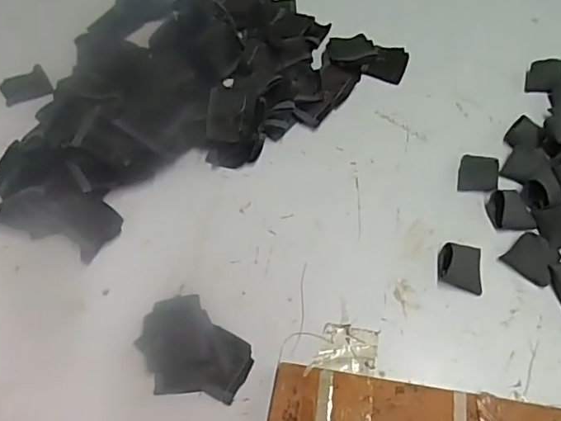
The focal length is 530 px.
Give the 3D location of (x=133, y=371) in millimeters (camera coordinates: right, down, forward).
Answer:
(-117, 129, 428)

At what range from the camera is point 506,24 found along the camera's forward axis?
65.7 centimetres

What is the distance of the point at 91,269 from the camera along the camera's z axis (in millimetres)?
481

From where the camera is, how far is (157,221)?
0.509 m

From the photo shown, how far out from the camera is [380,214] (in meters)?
0.505

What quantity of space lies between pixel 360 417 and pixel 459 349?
0.102 meters

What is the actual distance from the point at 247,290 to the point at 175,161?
0.533 ft

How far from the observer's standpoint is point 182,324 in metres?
0.431

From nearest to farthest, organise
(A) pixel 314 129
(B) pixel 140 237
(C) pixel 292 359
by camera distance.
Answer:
(C) pixel 292 359, (B) pixel 140 237, (A) pixel 314 129

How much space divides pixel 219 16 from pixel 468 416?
18.55 inches

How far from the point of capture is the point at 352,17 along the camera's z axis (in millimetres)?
662

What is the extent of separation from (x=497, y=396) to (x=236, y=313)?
21.7cm

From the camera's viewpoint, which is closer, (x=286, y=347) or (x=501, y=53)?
(x=286, y=347)

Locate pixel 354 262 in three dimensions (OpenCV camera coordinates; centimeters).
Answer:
(6.6, 4.7, 47.6)

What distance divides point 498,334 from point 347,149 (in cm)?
23.1

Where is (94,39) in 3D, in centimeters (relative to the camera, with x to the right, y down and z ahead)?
(-22.8, -21.0, 65.9)

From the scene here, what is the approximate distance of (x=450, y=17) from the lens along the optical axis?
653 millimetres

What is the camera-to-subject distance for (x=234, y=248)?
1.606ft

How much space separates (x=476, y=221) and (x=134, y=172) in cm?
33.1

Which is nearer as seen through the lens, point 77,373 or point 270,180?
point 77,373

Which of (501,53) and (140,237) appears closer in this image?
(140,237)

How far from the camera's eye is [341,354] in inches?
16.84

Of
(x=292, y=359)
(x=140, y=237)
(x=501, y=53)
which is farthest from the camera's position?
(x=501, y=53)
